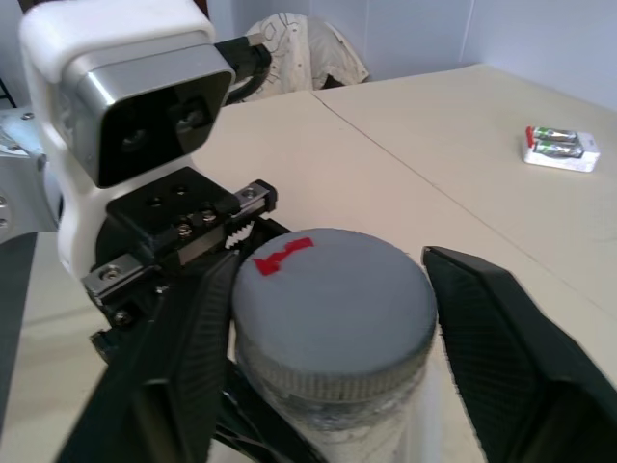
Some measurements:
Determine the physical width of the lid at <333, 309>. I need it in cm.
about 4.5 cm
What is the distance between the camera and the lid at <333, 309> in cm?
about 8.5 cm
